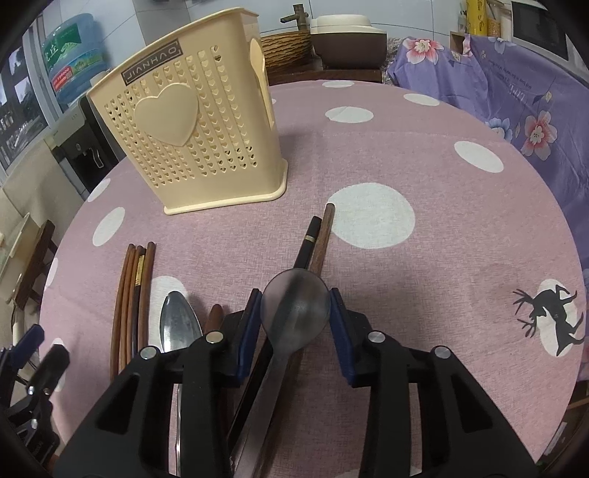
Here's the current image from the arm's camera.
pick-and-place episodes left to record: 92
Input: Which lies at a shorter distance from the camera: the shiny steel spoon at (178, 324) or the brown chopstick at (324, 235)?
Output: shiny steel spoon
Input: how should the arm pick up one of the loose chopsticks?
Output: Pinch it near the middle with the jaws across its length and lift gently so it doesn't roll.
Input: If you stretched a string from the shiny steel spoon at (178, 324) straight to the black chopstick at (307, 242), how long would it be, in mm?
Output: 98
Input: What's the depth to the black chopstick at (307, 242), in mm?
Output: 152
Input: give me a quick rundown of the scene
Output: The gripper is over a round table with a pink polka-dot cloth, with a spoon between its jaws. Chopsticks and another spoon lie on the cloth, and a cream perforated holder stands toward the back. Behind the table there's a big water bottle on the left and a purple floral cloth on the right.
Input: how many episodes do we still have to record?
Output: 92 episodes
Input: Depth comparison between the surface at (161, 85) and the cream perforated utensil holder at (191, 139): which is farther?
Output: cream perforated utensil holder at (191, 139)
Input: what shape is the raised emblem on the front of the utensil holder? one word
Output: Heart
